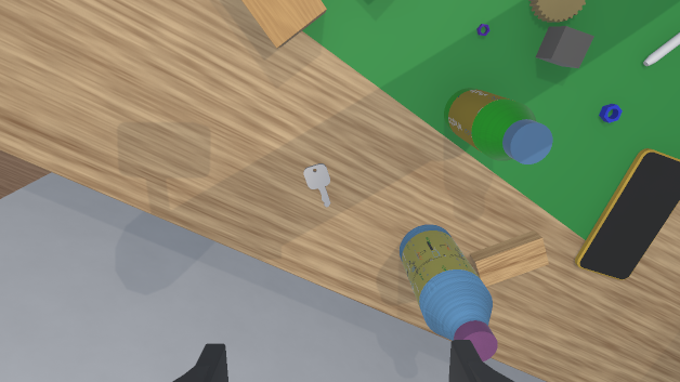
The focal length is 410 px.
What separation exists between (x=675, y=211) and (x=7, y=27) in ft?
2.279

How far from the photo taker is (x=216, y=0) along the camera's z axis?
364 mm

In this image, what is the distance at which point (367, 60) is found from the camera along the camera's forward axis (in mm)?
389

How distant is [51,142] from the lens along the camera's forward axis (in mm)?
398

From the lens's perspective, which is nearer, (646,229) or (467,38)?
(467,38)

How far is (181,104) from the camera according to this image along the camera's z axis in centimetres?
39.3

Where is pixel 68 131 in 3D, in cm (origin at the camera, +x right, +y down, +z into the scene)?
(-26.0, -5.7, 39.6)

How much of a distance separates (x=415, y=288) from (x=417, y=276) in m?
0.011

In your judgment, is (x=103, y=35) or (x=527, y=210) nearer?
(x=103, y=35)

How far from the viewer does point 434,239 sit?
420mm

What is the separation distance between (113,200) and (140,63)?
367mm

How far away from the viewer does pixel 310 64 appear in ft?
1.271

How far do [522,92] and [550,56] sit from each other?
4.4 centimetres

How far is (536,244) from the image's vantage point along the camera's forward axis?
44.9 cm

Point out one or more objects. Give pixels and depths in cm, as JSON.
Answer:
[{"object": "bottle", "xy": [448, 288], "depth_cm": 34.8}, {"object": "key", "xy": [318, 180], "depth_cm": 42.4}, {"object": "nut", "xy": [486, 29], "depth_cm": 38.3}, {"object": "plug", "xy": [665, 49], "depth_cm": 39.4}, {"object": "block", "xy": [564, 47], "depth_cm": 36.8}]

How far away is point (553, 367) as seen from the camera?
0.536m

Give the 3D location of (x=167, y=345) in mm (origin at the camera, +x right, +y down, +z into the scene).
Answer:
(-197, 177, 473)

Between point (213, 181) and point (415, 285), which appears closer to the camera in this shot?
point (415, 285)
